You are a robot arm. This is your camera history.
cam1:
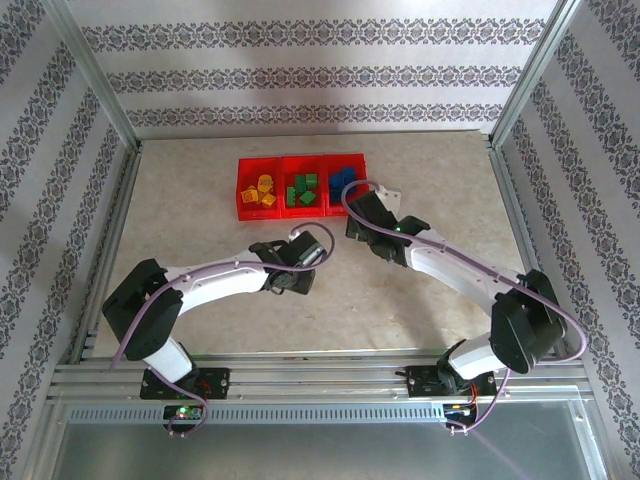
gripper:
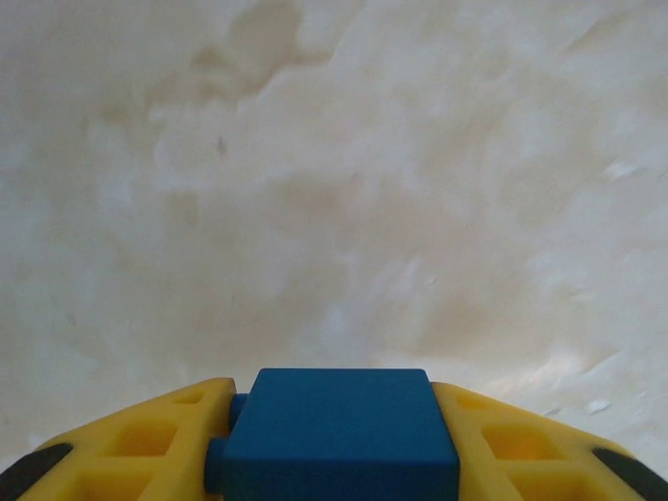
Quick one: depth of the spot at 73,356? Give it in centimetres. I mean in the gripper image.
14.2
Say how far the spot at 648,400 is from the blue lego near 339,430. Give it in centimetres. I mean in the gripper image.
13.0
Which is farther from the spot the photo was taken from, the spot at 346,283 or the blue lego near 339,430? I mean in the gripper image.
spot at 346,283
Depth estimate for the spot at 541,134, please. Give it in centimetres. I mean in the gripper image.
13.7
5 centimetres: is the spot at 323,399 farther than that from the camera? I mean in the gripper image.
yes
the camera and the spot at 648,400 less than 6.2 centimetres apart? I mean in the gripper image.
no
